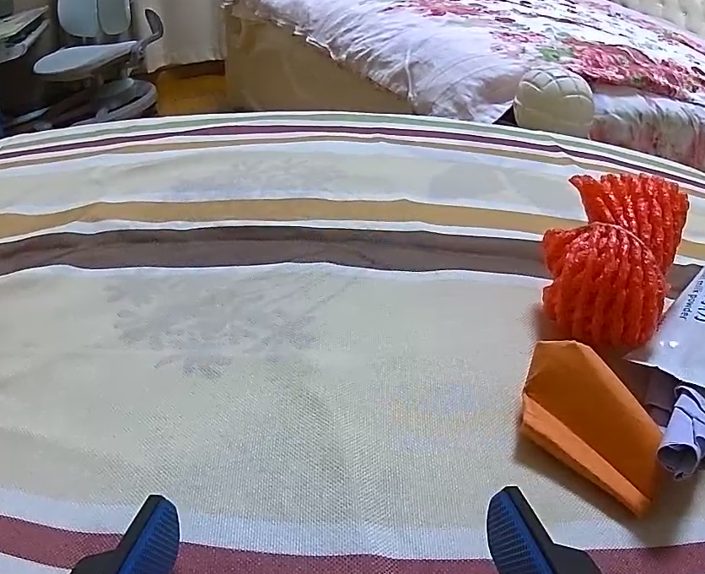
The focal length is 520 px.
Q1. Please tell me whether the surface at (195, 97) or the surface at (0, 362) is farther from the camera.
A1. surface at (195, 97)

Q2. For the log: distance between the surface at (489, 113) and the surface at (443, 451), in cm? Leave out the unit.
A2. 50.3

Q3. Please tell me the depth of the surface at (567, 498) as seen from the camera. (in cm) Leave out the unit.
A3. 13.3

